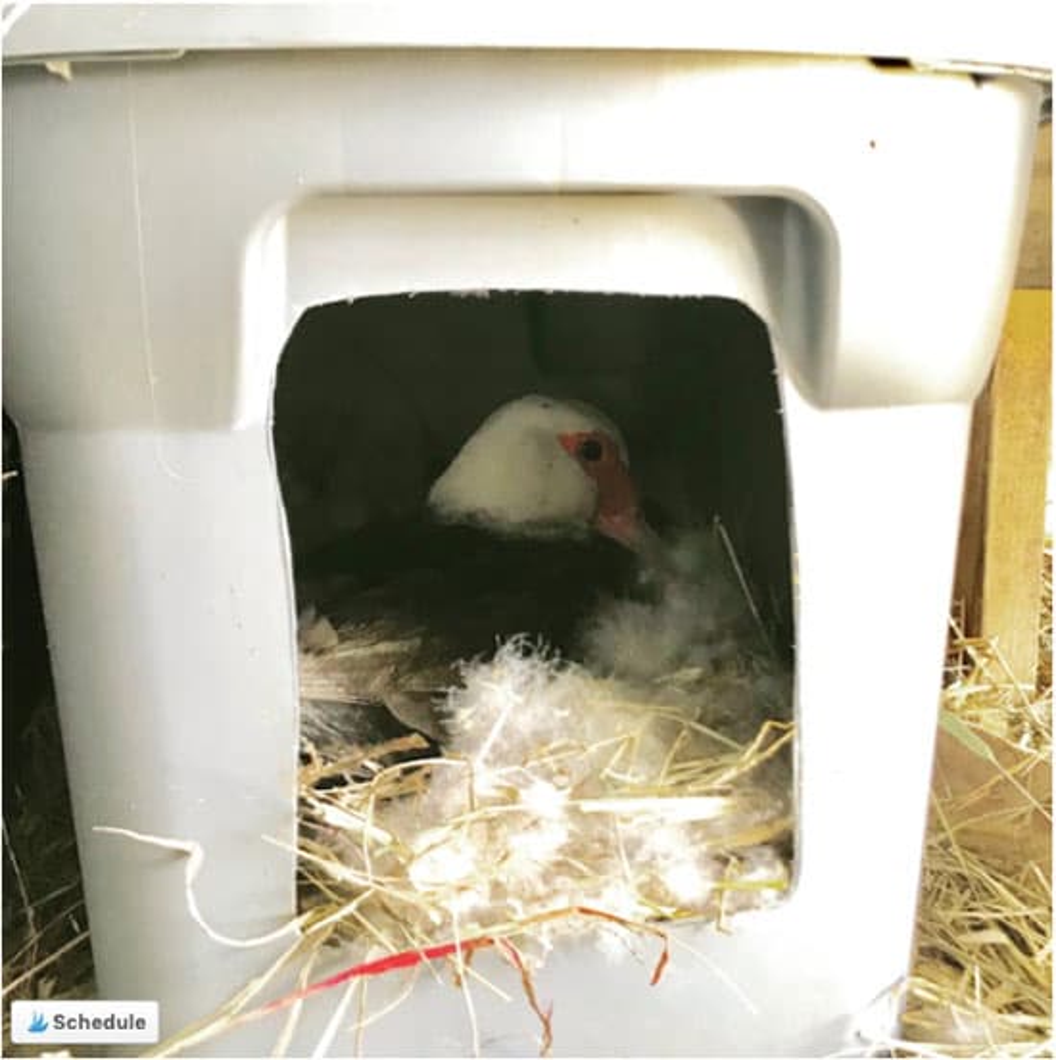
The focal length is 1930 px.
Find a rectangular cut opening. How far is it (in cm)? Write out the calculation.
Pixel: (540, 609)
Opposite edges: (517, 292), (546, 949)
Span in the image = √((546 − 517)² + (949 − 292)²) = 658 px
Physical span ≈ 32.0 cm
Depth = focal length × physical span ÷ span in the image = 1930 × 32.0 ÷ 658 = 93.9 cm
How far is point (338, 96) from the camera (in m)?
0.707
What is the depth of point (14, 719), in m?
0.959
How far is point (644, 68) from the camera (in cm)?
70.8
